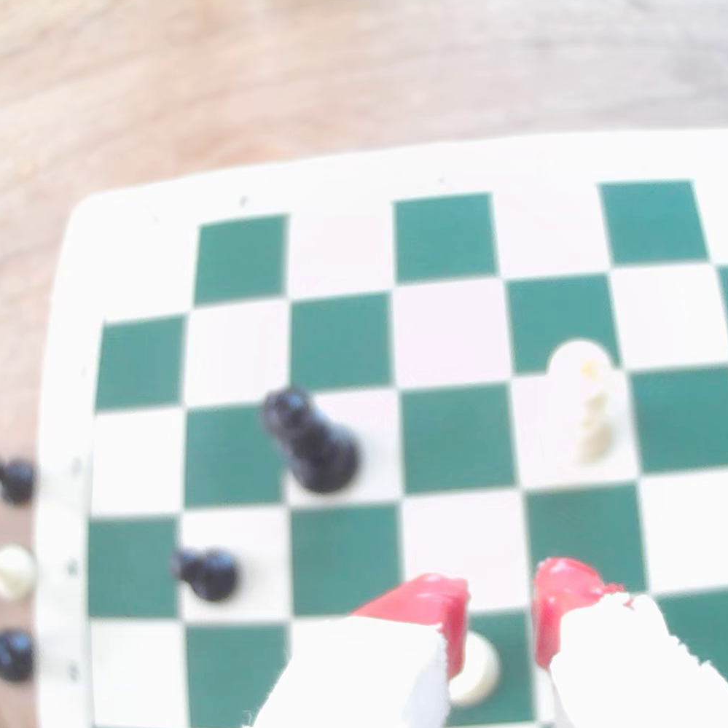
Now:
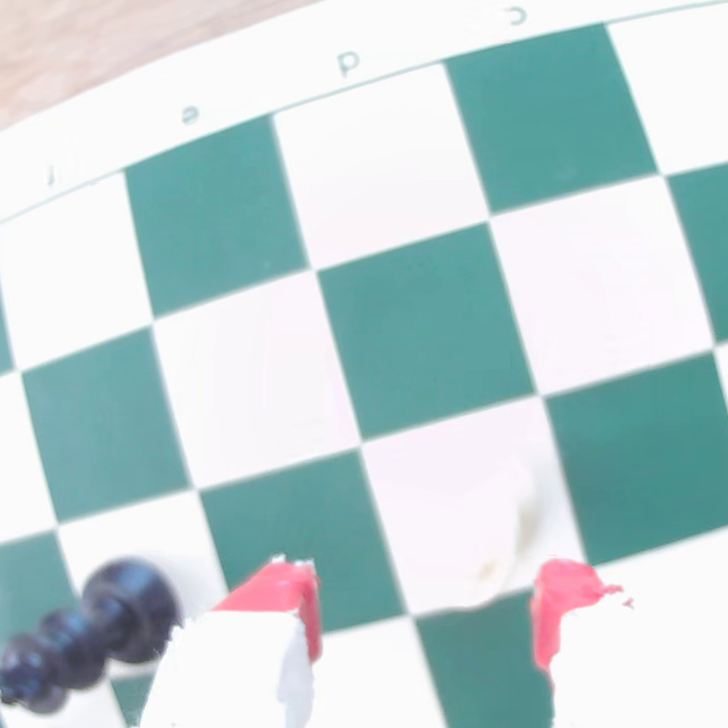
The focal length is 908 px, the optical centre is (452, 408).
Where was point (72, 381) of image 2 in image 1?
[325, 315]
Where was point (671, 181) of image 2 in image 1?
[717, 268]
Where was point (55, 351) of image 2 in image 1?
[319, 293]
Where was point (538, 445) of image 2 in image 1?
[620, 398]
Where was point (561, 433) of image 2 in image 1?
[634, 394]
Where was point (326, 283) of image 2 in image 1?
[508, 287]
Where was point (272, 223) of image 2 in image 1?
[482, 249]
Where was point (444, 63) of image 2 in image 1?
[598, 185]
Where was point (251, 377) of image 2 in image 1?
[451, 330]
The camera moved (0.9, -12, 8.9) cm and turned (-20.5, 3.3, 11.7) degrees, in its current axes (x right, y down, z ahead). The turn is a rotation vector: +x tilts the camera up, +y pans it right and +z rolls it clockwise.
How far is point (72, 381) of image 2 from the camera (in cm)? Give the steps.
In image 1: (325, 315)
Lens distortion: too large to triangulate
Depth ≈ 18.5 cm
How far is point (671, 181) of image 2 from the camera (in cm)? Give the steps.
In image 1: (717, 268)
Lens distortion: too large to triangulate
Depth ≈ 17.7 cm
